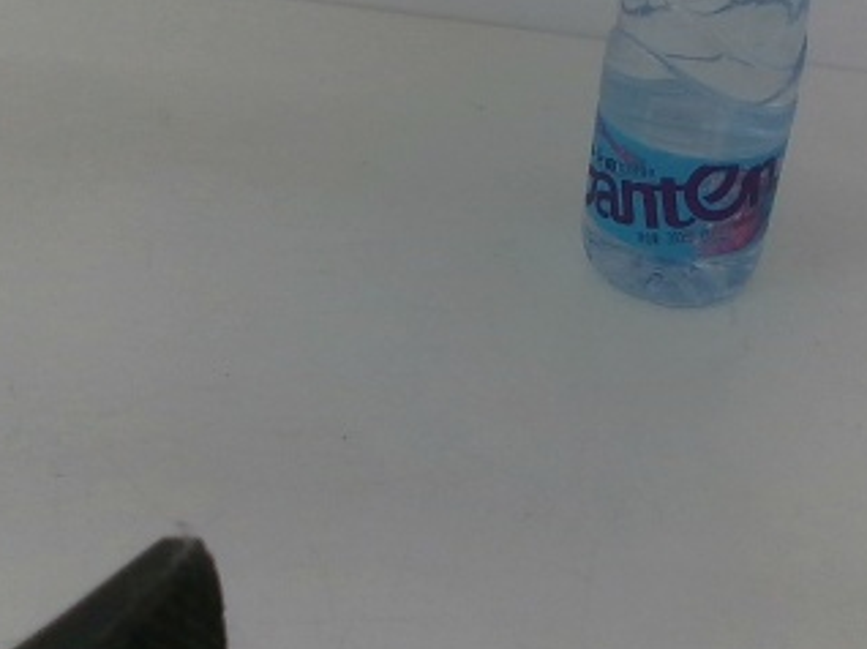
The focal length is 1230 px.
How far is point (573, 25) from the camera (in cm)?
63.0
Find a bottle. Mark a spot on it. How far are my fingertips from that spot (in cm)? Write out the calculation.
Where the fingertips would meet: pixel (595, 641), depth ≈ 11.9 cm
Bottle: pixel (704, 55), depth ≈ 38.5 cm
Ahead = object depth - fingertip depth = 38.5 - 11.9 = 26.6 cm
Right of the fingertips ≈ 5.1 cm
Down from the fingertips ≈ -11.1 cm
Distance = sqrt(ahead^2 + right^2 + down^2) = sqrt(26.6^2 + 5.1^2 + (-11.1)^2) = 29.3 cm
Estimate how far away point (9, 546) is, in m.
0.308
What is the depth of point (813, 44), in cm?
62.9
